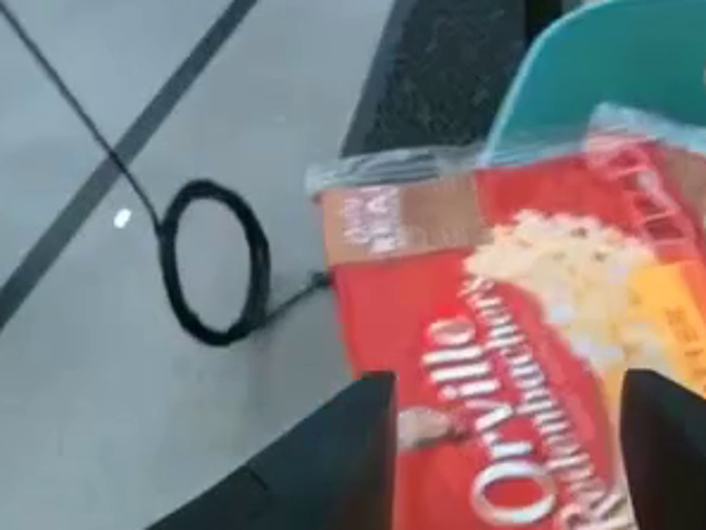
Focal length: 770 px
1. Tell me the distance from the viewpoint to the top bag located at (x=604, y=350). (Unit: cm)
18.6 cm
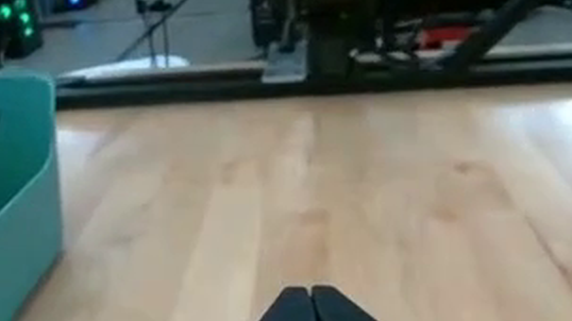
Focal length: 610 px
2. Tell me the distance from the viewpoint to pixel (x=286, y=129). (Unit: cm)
64.2 cm
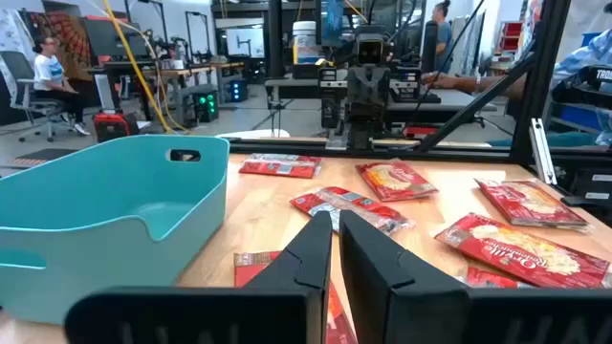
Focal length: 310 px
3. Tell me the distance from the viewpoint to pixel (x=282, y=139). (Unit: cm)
84.0 cm
